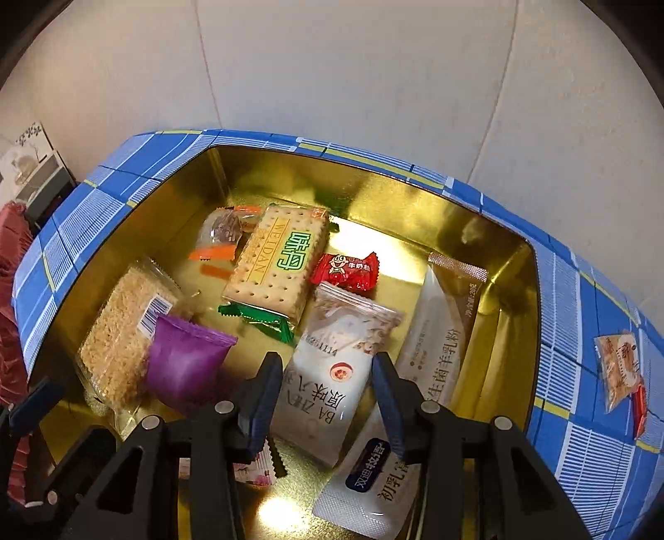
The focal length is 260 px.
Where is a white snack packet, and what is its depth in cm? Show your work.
Location: (326, 374)
Edges: (292, 356), (364, 389)
Apparent span = sqrt((364 - 292)^2 + (389 - 356)^2) = 79 px
True span ≈ 3.9 cm
Distance from the camera = focal length * true span / apparent span = 260 * 3.9 / 79 = 12.8 cm
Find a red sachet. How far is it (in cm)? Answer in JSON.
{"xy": [353, 274], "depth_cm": 15.6}
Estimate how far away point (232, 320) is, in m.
0.160
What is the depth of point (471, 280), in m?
0.147
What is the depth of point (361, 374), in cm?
11.6
